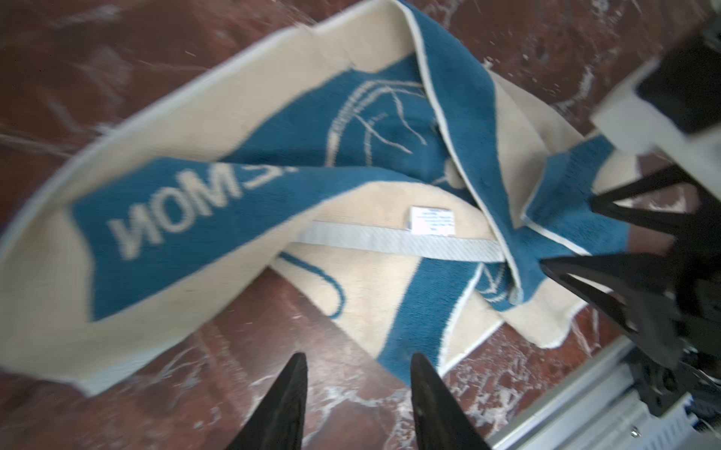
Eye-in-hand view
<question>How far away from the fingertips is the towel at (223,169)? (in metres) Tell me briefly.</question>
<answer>Something like 0.144 metres.</answer>
